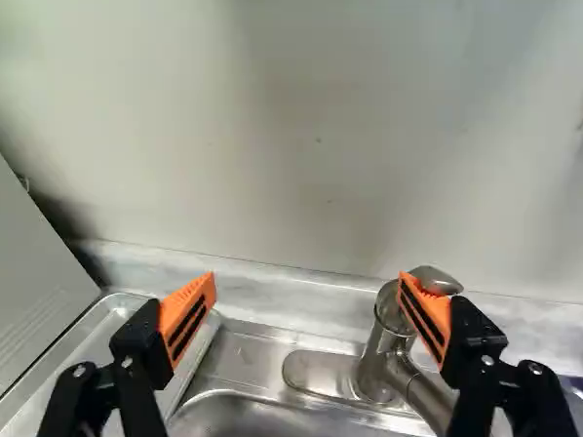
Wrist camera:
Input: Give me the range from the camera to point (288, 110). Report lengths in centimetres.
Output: roughly 24.6 centimetres
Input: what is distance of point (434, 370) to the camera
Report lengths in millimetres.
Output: roughly 320 millimetres
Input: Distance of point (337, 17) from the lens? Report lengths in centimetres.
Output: roughly 19.4 centimetres
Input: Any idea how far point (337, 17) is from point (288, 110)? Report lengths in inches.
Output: roughly 3.4 inches
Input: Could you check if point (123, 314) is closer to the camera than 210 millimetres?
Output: nope
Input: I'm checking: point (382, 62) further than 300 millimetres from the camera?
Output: nope
